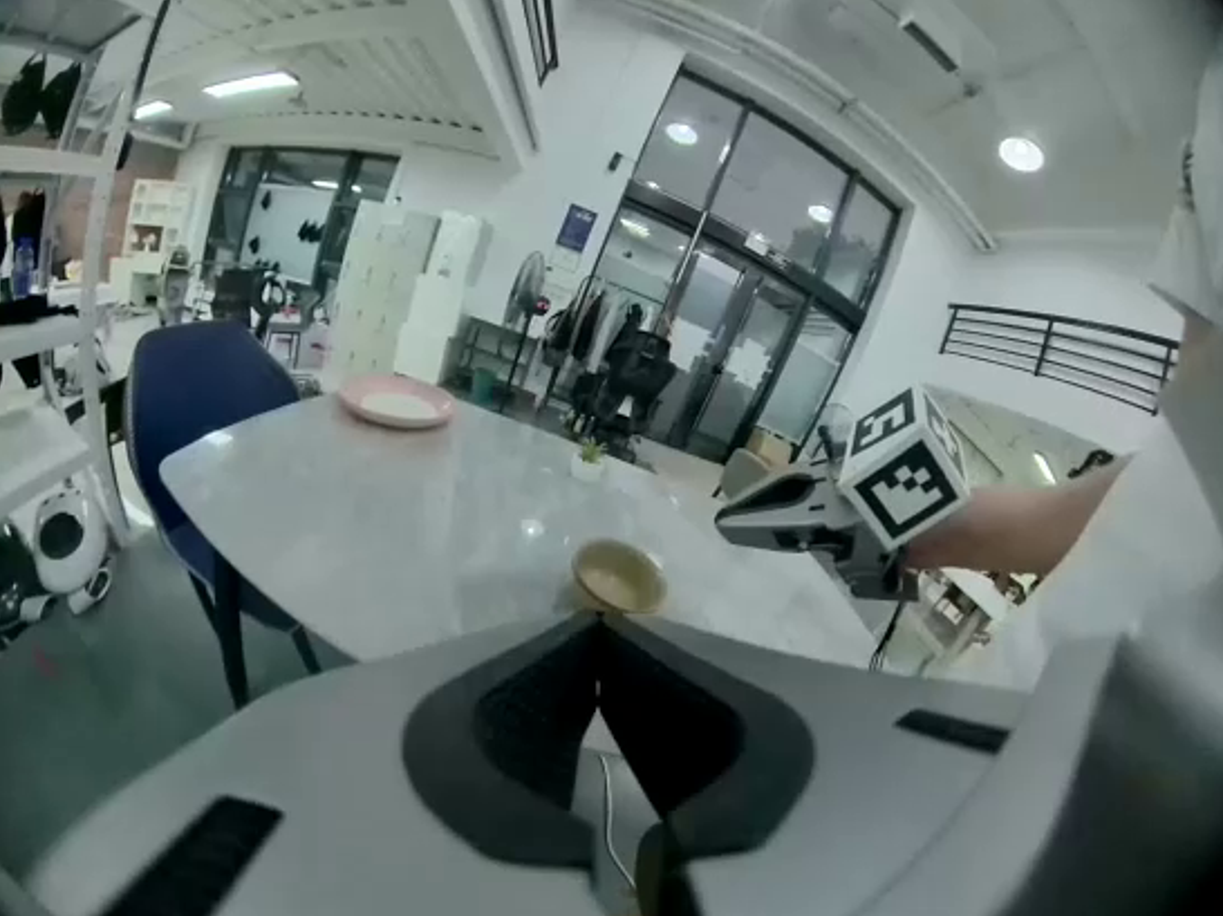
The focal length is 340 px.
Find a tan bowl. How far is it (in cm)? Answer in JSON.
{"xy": [614, 574], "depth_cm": 43.2}
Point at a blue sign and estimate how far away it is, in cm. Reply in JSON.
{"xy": [579, 220], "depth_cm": 314.8}
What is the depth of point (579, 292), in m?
3.384
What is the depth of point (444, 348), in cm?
305.0
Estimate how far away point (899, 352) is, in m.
3.679
